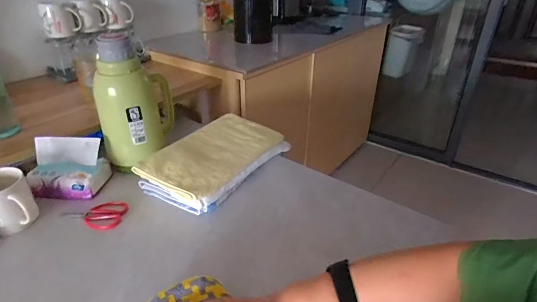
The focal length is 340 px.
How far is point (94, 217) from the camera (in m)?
0.64
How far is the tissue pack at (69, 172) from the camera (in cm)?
69.0
